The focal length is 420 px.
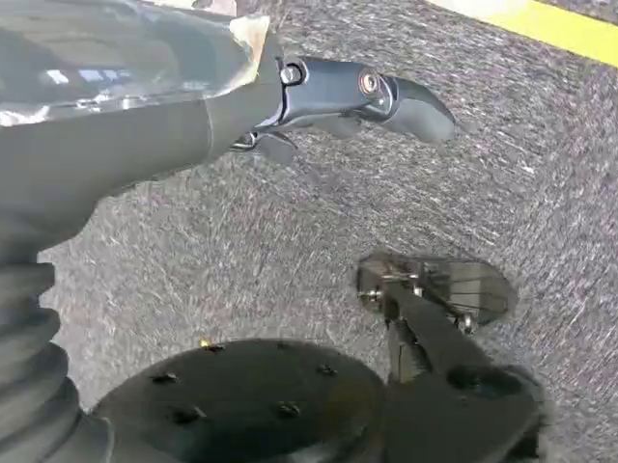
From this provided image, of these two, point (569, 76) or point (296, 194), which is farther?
point (296, 194)

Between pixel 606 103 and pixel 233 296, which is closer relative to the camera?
pixel 606 103

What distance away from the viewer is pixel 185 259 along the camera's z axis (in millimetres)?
679

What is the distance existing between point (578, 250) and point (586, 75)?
185 millimetres

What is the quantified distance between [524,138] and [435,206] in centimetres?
12.5

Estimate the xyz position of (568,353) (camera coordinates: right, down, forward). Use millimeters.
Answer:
(295, 139, 439)

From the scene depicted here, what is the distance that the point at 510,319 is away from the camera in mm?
461

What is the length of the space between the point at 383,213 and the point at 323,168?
0.333 ft

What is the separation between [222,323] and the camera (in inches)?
25.86

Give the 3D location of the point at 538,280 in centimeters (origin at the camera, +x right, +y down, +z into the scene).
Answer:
(26.1, 5.5, 44.5)

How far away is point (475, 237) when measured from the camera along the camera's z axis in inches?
18.57

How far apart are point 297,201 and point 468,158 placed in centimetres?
23.2

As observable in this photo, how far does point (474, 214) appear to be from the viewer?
1.540 ft

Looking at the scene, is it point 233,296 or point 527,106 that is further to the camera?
point 233,296

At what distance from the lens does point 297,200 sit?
574 mm

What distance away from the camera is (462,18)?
1.470ft

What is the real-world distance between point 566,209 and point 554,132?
3.34 inches

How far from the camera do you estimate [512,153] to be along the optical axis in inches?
17.39

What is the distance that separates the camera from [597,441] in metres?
0.433

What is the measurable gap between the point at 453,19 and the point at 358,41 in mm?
115

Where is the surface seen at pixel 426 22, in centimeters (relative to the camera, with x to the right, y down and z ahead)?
(13.6, -24.3, 46.7)
